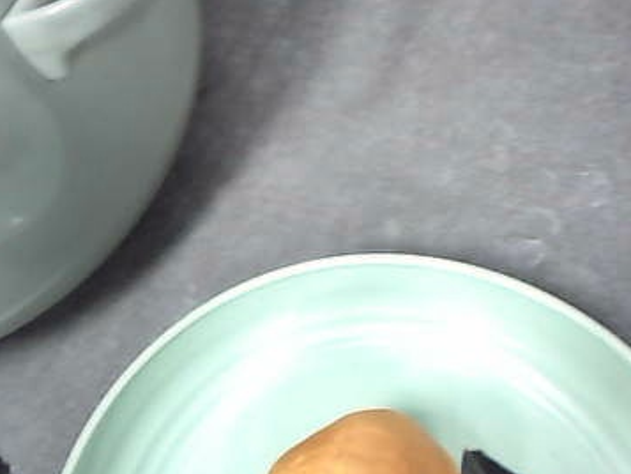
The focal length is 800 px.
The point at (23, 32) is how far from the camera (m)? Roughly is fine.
0.21 m
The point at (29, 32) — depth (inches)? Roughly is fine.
8 in
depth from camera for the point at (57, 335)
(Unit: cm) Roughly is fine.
30 cm
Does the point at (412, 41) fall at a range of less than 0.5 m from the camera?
yes
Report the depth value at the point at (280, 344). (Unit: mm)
271 mm
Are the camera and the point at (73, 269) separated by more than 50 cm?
no
